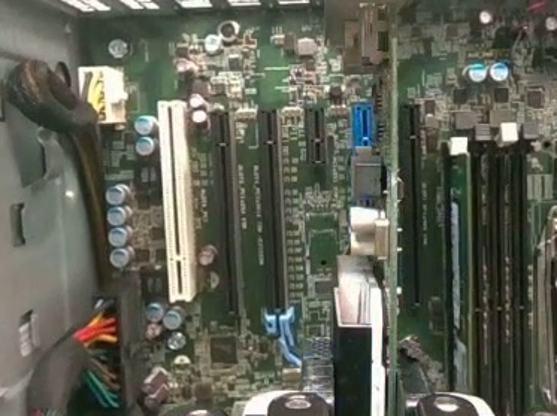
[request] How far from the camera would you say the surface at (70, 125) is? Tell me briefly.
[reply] Approximately 8.3in.
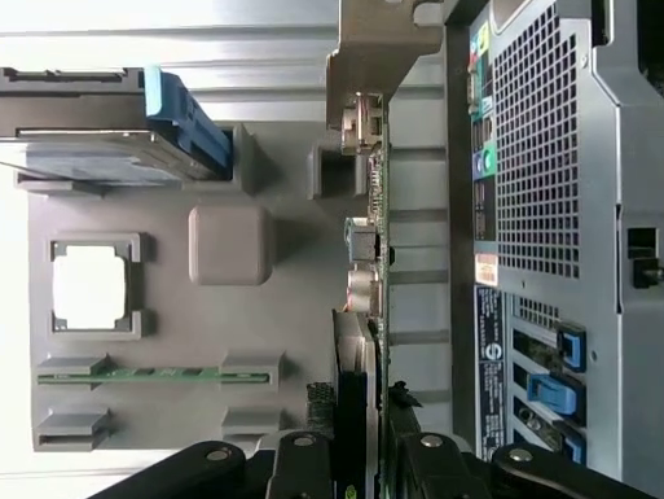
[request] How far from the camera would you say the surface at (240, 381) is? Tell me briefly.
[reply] Approximately 11.8in.
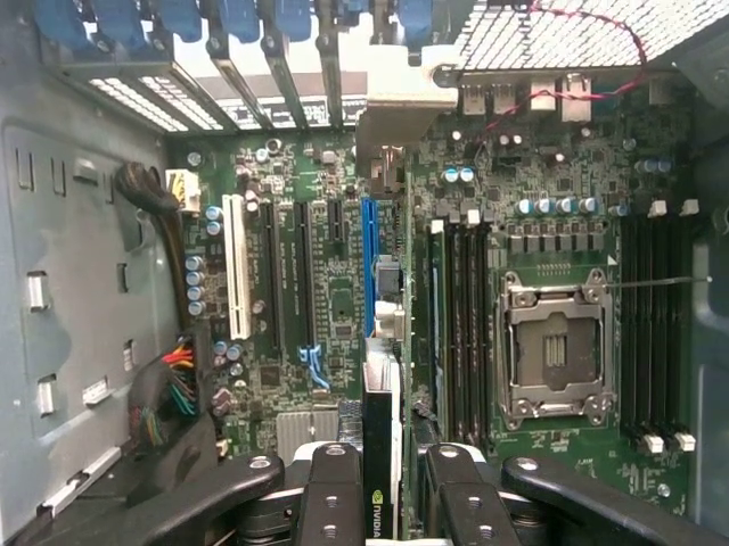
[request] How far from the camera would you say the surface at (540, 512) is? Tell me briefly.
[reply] Approximately 3.7in.
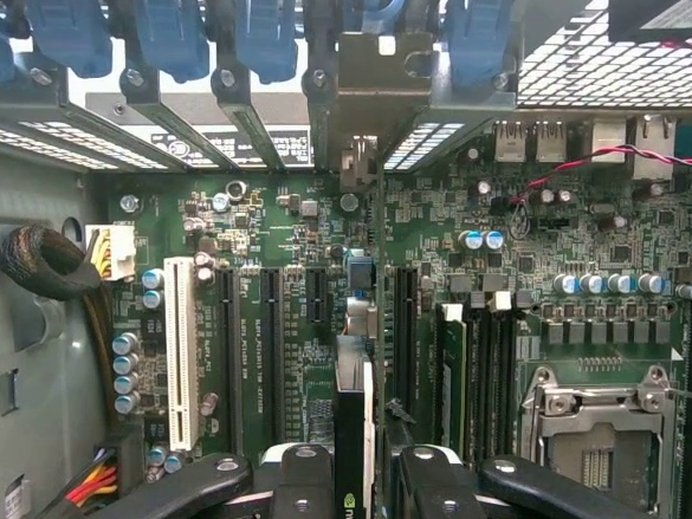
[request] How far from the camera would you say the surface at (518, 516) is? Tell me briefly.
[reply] Approximately 3.7in.
